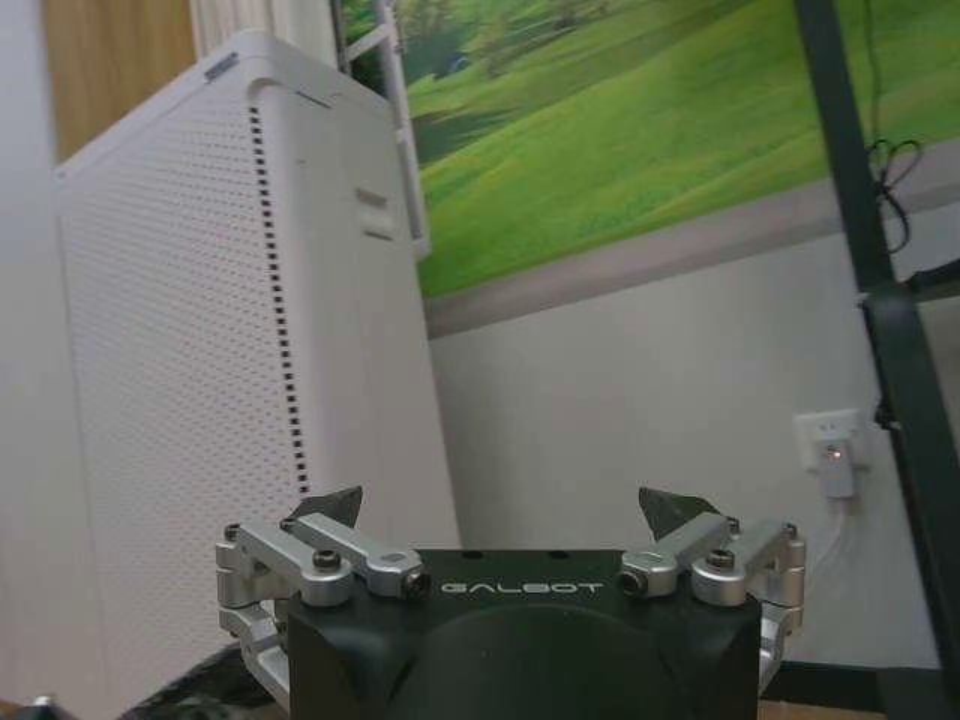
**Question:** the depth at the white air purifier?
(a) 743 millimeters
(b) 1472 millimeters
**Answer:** a

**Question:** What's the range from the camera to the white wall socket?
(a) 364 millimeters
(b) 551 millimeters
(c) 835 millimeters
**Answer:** c

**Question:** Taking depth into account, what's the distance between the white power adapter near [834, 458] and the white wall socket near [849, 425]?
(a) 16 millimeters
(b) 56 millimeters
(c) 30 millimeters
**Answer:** b

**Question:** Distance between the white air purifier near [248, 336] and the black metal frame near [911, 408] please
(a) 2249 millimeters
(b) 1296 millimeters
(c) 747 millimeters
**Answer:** c

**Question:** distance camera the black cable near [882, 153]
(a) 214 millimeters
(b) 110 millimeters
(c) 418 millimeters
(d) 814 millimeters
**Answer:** d

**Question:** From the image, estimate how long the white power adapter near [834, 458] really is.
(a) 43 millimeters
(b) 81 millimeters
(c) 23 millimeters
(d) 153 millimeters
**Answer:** b

